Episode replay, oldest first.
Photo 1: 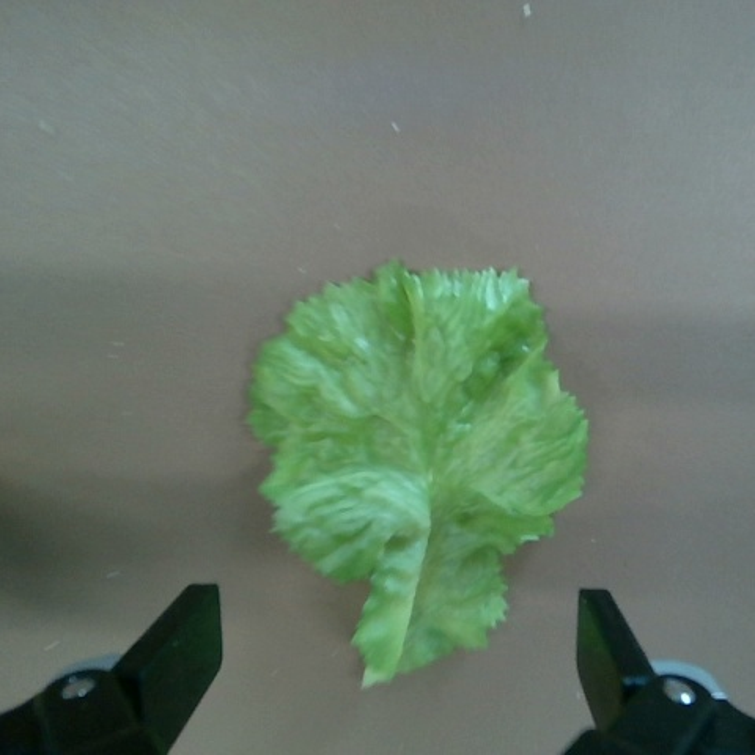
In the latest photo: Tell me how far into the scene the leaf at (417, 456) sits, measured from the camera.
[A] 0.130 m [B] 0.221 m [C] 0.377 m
B
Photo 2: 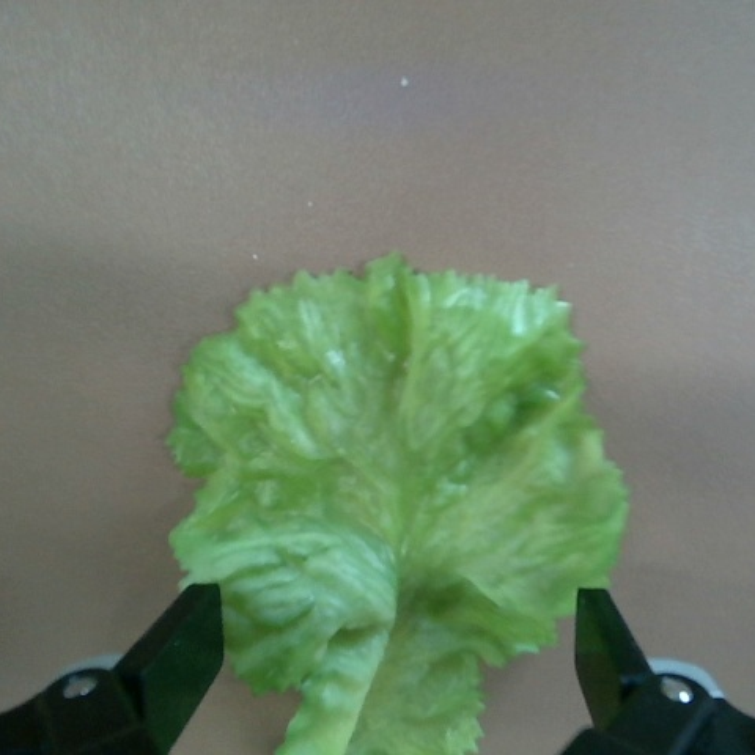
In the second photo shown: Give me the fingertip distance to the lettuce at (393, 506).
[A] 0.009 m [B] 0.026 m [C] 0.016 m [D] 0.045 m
B
